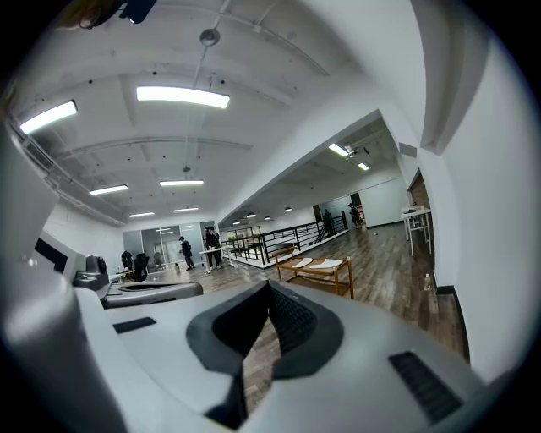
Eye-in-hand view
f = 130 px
What depth does the camera see the surface at (210, 156) at?
Approximately 11.1 ft.
I'd like to know the distance between the surface at (210, 156) and the spot at pixel (328, 264).
Approximately 13.2 ft.
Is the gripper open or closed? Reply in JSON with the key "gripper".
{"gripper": "open"}
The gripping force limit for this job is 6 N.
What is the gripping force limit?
The gripping force limit is 6 N.
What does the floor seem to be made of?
The floor seems to be made of wood or wood-look planks.
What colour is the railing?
Black
